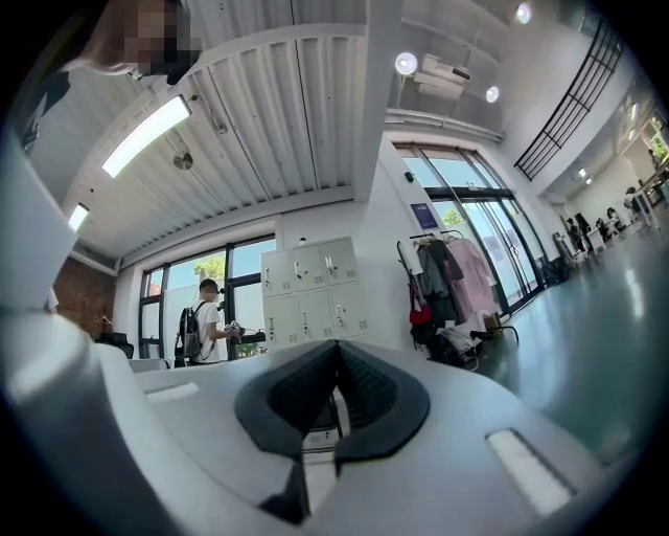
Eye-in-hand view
Seen from the camera, the point at (322, 229) lies at a depth of 2.07 m.
For the point at (369, 161) versus the point at (250, 330), the deeper object is the point at (250, 330).
The point at (392, 203) is at a depth of 2.22 m.
Straight-line distance, the point at (392, 203) to the point at (369, 161): 0.81 m.
